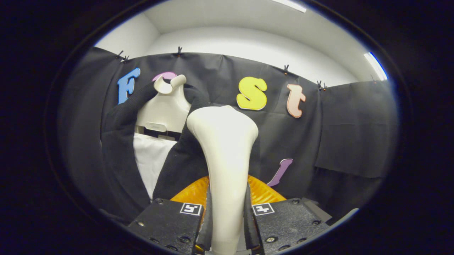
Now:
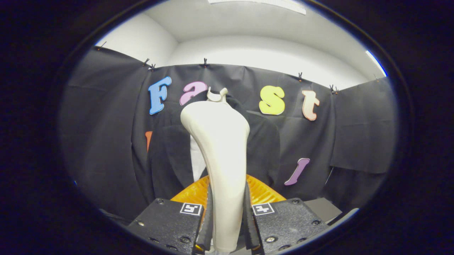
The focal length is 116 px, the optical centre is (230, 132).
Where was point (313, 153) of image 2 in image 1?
[296, 153]
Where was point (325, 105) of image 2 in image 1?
[312, 101]
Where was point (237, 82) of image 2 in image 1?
[212, 72]
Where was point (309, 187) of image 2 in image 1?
[292, 189]
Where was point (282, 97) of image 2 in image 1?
[264, 91]
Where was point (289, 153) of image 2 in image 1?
[271, 152]
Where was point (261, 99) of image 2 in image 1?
[239, 92]
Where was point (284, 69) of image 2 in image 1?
[268, 60]
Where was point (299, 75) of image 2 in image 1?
[285, 68]
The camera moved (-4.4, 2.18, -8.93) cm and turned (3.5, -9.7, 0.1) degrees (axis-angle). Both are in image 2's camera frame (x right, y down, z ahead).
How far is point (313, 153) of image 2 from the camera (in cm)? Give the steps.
Same point in image 1: (296, 153)
Lens distortion: too large to triangulate
Estimated depth ≈ 70.9 cm
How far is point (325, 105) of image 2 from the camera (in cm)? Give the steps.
Same point in image 1: (312, 101)
Lens distortion: too large to triangulate
Estimated depth ≈ 69.8 cm
